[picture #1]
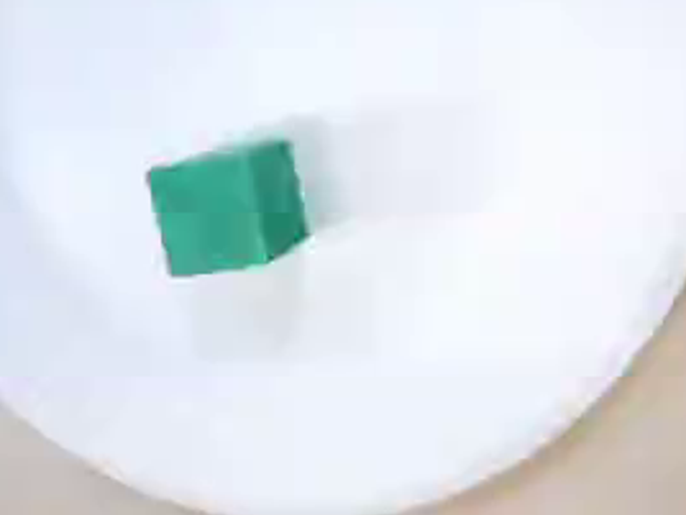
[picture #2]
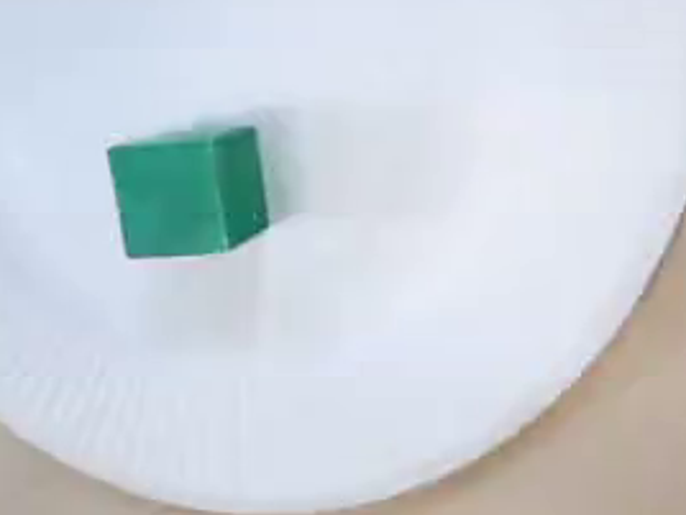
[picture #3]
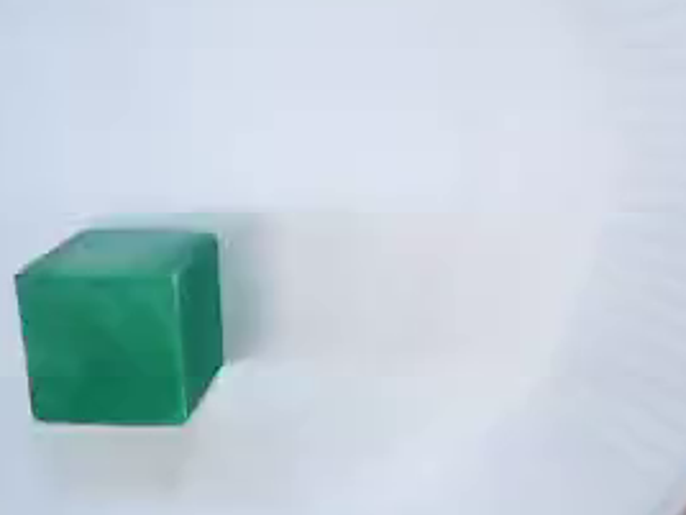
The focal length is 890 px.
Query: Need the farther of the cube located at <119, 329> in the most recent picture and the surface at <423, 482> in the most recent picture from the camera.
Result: The surface at <423, 482> in the most recent picture.
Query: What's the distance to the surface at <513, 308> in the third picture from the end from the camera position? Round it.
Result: Approximately 18 centimetres.
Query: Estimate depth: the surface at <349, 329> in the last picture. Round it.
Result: Approximately 14 centimetres.
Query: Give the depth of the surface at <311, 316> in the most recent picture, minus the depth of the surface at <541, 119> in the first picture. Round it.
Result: -3 centimetres.
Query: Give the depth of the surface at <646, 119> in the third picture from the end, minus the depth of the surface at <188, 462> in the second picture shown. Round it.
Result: -3 centimetres.
